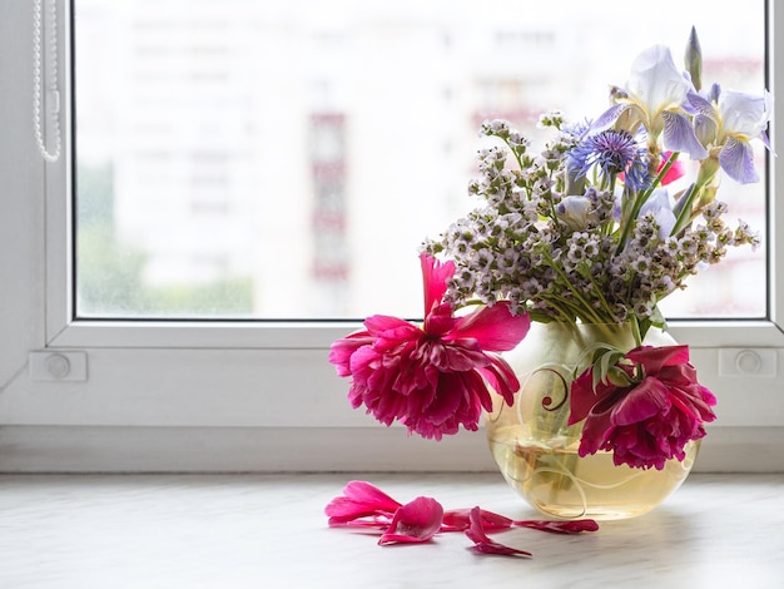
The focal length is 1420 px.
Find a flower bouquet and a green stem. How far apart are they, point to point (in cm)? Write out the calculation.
Flower bouquet: at (574, 277), depth: about 100.2 cm
Green stem: at (641, 202), depth: about 101.4 cm
Gap in the image plane: about 7.3 cm
Depth gap = 101.4 - 100.2 = 1.2 cm
Distance = sqrt(gap in the image plane^2 + depth gap^2) = sqrt(7.3^2 + 1.2^2) = 7.4 cm
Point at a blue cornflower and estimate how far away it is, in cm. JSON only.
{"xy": [611, 157], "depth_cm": 98.4}
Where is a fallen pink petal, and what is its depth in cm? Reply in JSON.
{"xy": [559, 525], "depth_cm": 103.7}
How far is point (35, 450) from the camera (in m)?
1.247
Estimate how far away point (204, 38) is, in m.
1.277
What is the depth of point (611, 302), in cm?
100.1
